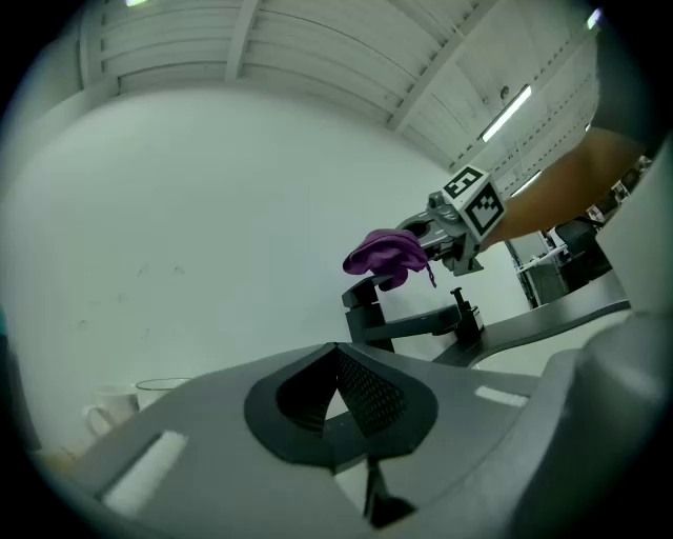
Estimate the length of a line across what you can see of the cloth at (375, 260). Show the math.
Real span ≈ 11.6 cm
Endpoints: (342, 263), (427, 256)
Span in pixels = √((427 - 342)² + (263 - 256)²) = 85 px
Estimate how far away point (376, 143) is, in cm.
92.5
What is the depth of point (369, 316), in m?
0.207
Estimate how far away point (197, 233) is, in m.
0.225
